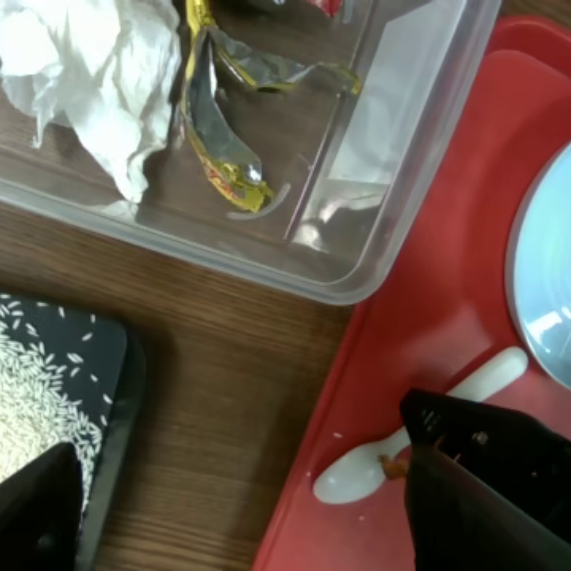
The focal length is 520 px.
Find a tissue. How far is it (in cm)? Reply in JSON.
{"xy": [86, 49], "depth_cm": 22.1}
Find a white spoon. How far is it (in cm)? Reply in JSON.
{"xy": [351, 478], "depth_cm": 31.6}
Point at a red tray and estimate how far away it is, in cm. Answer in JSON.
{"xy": [432, 325], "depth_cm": 31.3}
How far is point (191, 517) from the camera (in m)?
0.306
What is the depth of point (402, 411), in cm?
29.0
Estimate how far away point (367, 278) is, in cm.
19.2
